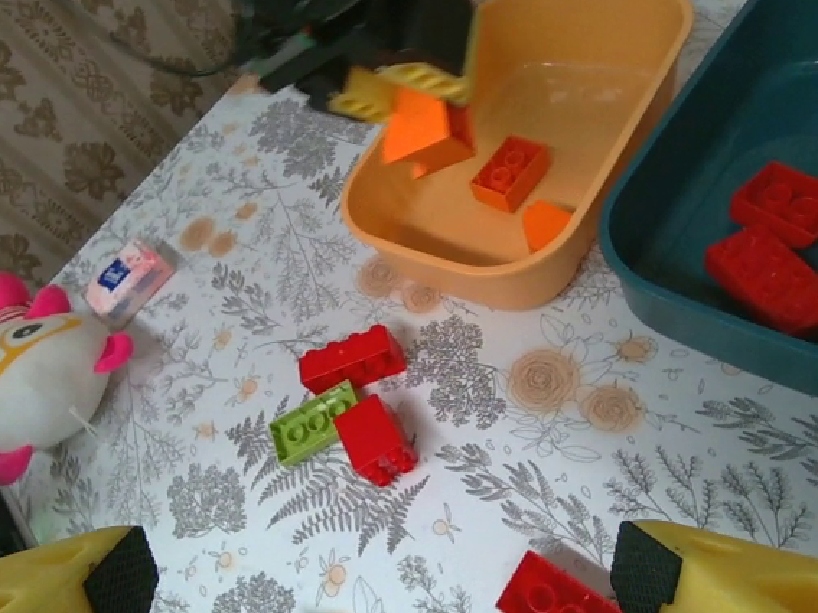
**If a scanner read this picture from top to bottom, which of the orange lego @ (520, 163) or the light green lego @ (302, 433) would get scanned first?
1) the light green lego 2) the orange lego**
2

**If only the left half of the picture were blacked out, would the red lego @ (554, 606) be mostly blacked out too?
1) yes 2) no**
2

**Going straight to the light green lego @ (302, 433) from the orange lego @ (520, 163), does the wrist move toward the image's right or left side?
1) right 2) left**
2

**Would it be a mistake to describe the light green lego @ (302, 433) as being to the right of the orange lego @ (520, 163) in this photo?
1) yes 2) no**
1

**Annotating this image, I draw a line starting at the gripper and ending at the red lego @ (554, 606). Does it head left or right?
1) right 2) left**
1

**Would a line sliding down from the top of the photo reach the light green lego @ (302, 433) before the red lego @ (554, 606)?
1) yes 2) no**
1

